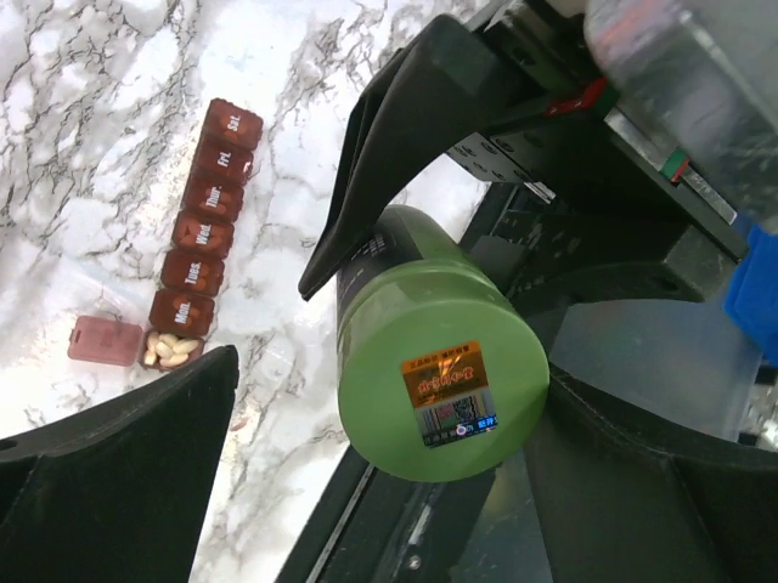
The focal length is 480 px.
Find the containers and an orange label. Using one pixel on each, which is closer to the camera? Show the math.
Containers: at (201, 249), depth ≈ 33.6 cm
Orange label: at (447, 389), depth ≈ 11.0 cm
Compare the depths: 11.0 < 33.6
Closer to the camera: orange label
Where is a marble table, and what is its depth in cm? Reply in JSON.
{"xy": [73, 120], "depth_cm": 32.3}
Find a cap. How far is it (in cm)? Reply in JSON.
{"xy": [401, 311], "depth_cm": 10.3}
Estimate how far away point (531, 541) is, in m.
0.495
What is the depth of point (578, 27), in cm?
10.0
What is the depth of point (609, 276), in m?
0.134
